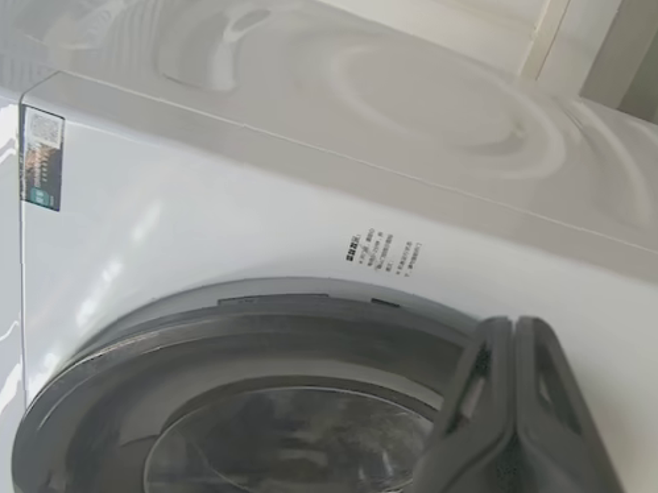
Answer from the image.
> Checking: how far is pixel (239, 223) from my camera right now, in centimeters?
45.8
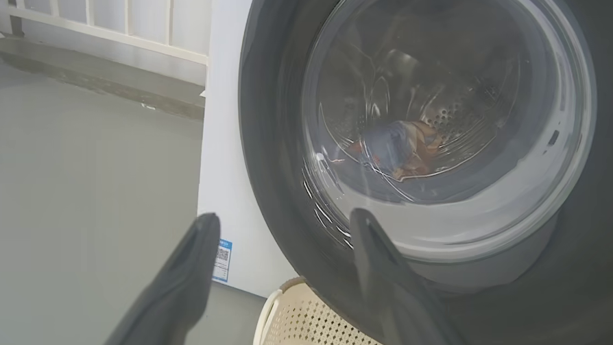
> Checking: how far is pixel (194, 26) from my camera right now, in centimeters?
132.0
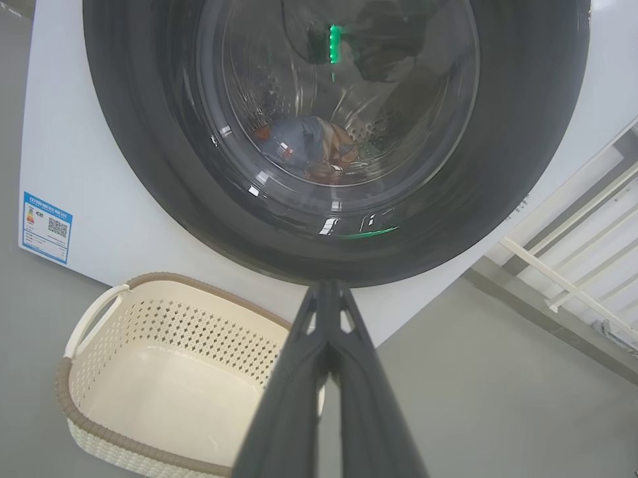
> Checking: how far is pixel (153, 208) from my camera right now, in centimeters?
45.0
